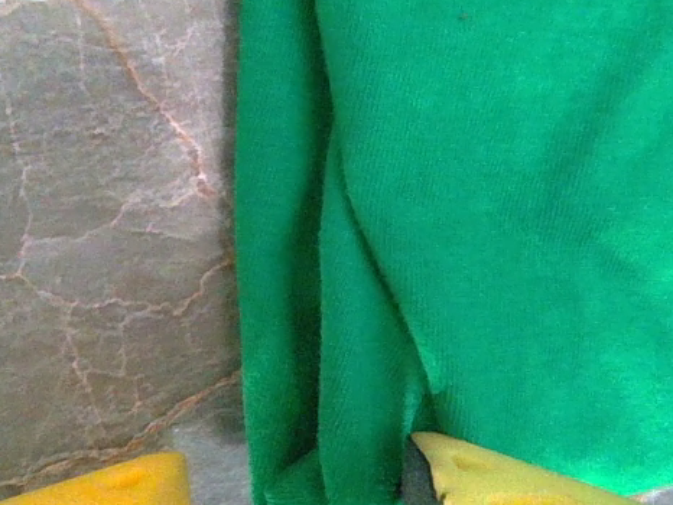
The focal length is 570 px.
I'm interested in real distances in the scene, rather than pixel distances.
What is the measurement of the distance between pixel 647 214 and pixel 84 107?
0.348ft

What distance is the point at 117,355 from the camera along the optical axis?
92 millimetres

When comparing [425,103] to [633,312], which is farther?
[633,312]

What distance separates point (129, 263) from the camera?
0.089 meters

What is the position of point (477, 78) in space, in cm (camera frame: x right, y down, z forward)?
(2.4, -3.0, 10.0)

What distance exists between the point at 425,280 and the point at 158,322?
0.046m

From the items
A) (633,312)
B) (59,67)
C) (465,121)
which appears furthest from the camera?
(633,312)

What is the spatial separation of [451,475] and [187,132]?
0.210 ft

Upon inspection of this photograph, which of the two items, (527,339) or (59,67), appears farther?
(527,339)

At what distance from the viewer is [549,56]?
10.6 centimetres

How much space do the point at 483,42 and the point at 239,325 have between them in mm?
65

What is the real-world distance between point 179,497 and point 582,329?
0.081 metres

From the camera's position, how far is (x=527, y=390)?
0.108 metres

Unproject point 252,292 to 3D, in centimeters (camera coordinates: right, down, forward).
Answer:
(-1.4, 0.6, 9.1)

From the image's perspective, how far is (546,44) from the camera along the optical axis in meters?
0.105

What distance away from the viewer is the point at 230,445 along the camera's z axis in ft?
0.343

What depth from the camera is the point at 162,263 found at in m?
0.092

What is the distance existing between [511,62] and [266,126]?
4.6 cm

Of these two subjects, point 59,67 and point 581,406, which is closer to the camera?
point 59,67

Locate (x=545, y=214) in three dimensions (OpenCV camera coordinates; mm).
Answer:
(38, -7, 109)

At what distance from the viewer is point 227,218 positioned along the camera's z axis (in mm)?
95

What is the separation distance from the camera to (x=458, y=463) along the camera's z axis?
8.2 cm

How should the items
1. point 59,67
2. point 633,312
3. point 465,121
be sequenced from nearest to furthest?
point 59,67
point 465,121
point 633,312
